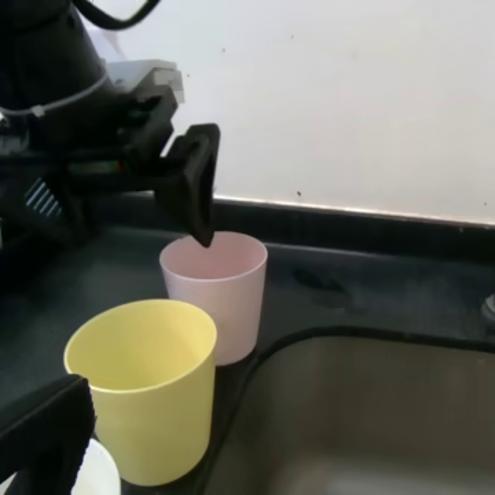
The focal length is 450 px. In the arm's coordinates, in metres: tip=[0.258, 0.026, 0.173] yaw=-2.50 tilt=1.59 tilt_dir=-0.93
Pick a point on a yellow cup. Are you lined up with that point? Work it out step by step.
Yellow cup: at (139, 349)
Spot straight below the gripper: below the image
Gap right in the image: about -0.104 m
Gap up in the image: about 0.141 m
Image right, in the arm's axes = (cos(yaw), sin(yaw)) = (cos(-2.50), sin(-2.50)) = (-0.801, -0.598)
Image up, in the arm's axes = (-sin(yaw), cos(yaw)) = (0.598, -0.801)
Move = gap right * image right + gap up * image up = -0.104 * (-0.801, -0.598) + 0.141 * (0.598, -0.801) = (0.168, -0.051) m
New position = tip + move = (0.258, 0.026) + (0.168, -0.051) = (0.426, -0.025) m
Distance to move = sqrt(0.168^2 + (-0.051)^2) = 0.176 m
Lined up (within 0.02 m)? 0.176 >= 0.02, so no
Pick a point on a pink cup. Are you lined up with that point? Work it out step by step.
Pink cup: at (216, 289)
Spot straight below the gripper: below the image
Gap right in the image: about -0.065 m
Gap up in the image: about 0.186 m
Image right, in the arm's axes = (cos(yaw), sin(yaw)) = (cos(-2.50), sin(-2.50)) = (-0.801, -0.598)
Image up, in the arm's axes = (-sin(yaw), cos(yaw)) = (0.598, -0.801)
Move = gap right * image right + gap up * image up = -0.065 * (-0.801, -0.598) + 0.186 * (0.598, -0.801) = (0.163, -0.110) m
New position = tip + move = (0.258, 0.026) + (0.163, -0.110) = (0.421, -0.084) m
Distance to move = sqrt(0.163^2 + (-0.110)^2) = 0.197 m
Lined up (within 0.02 m)? 0.197 >= 0.02, so no
